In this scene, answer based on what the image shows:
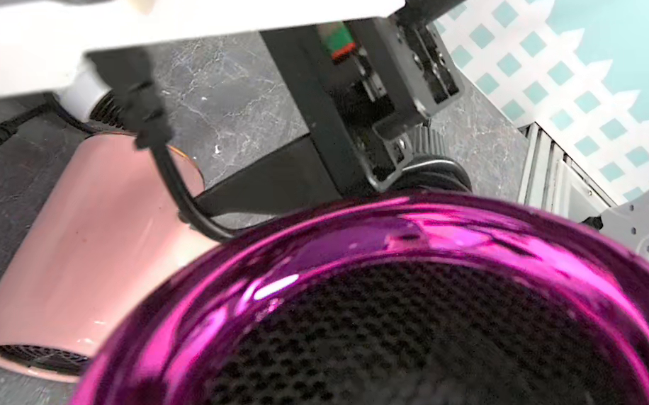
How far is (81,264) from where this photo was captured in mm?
269

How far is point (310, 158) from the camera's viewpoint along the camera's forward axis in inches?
5.06

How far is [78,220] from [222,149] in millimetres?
154

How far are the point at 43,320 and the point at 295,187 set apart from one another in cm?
17.5

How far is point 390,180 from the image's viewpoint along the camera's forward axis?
0.122 metres

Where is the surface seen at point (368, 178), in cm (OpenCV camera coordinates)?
(1.2, -0.6, 11.9)

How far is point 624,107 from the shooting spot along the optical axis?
62.8 centimetres

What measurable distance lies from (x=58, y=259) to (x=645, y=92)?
0.695 metres

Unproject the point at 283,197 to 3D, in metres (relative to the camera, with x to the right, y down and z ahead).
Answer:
(-0.010, -0.002, 0.142)

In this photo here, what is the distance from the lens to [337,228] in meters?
0.085

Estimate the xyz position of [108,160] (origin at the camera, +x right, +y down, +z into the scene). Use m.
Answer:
(-0.118, -0.025, 0.296)

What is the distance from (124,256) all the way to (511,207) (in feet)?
0.781

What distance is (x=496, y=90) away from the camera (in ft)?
2.337

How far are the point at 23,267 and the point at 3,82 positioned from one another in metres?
0.229

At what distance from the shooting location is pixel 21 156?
345mm

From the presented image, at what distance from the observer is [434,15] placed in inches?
4.75

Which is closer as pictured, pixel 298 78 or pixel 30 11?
pixel 30 11

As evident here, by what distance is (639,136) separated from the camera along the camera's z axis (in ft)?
2.117
